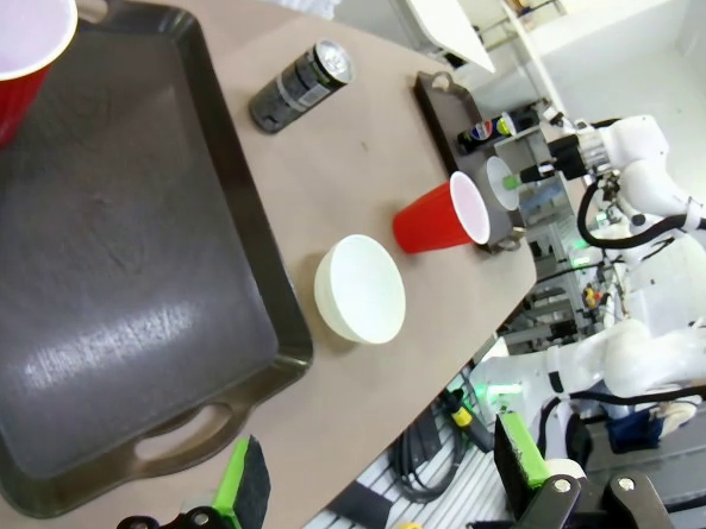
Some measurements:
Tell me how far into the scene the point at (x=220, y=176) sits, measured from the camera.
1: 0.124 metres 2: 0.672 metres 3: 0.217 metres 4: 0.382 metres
4
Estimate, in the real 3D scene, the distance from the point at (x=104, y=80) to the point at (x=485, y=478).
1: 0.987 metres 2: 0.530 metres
1
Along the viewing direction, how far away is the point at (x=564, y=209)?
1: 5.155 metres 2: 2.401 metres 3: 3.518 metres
2
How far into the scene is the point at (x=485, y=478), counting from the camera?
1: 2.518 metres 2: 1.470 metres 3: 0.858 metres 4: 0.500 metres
3
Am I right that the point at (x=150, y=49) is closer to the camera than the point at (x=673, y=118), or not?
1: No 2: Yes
2
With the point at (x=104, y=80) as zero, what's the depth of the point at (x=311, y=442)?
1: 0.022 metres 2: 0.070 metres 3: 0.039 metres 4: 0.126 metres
2
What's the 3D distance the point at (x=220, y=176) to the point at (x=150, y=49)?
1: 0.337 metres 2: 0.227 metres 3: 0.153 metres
3
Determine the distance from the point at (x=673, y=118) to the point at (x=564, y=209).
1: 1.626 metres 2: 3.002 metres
2
